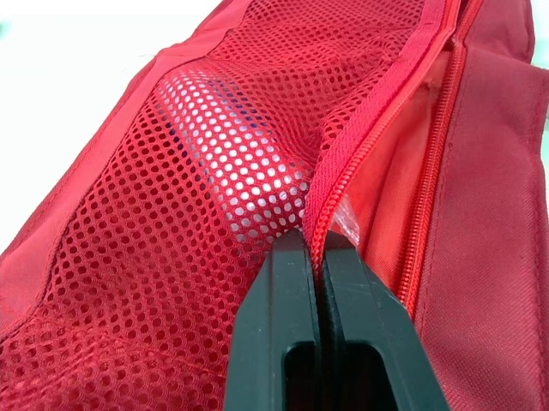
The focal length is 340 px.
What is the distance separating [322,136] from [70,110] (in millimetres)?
145

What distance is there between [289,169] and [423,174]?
47mm

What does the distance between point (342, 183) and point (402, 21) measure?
11.1 cm

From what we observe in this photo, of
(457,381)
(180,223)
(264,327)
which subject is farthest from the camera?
(180,223)

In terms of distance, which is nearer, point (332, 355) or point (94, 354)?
point (332, 355)

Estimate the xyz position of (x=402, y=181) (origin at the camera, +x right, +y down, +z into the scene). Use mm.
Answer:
(44, -9, 117)

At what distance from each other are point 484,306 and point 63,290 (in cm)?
12.9

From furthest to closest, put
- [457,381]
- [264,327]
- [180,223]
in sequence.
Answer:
[180,223]
[457,381]
[264,327]

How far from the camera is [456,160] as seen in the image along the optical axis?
0.121m

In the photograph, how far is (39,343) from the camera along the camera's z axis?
99 millimetres

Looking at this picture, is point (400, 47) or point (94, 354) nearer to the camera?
point (94, 354)

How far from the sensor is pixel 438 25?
13.9cm

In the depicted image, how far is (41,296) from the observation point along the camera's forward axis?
0.107 meters

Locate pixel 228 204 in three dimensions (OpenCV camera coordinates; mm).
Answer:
(-15, 0, 107)

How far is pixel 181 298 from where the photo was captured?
10.3cm

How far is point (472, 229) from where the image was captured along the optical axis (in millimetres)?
107

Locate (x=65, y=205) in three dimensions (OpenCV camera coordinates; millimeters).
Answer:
(-81, 0, 128)

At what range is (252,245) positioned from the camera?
10.2cm

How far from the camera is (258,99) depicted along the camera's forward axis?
0.427 ft

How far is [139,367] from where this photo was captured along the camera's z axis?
0.091 meters

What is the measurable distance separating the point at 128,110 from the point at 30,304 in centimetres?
9.5

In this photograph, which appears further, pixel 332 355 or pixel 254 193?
pixel 254 193

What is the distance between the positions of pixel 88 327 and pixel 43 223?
0.174 feet
